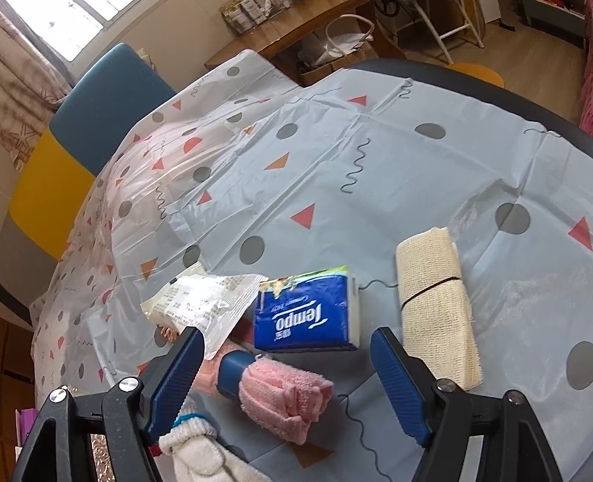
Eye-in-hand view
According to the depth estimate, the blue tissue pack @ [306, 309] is 0.17 m from the camera.
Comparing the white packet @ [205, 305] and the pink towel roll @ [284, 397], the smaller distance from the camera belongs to the pink towel roll.
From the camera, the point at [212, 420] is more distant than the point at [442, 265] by 0.05 m.
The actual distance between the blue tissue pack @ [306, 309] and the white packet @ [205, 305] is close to 0.08 m.
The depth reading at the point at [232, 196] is 0.32 m.
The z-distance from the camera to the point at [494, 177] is 0.17 m.
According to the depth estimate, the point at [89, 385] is 0.31 m from the camera.
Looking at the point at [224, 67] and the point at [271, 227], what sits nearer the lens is the point at [271, 227].
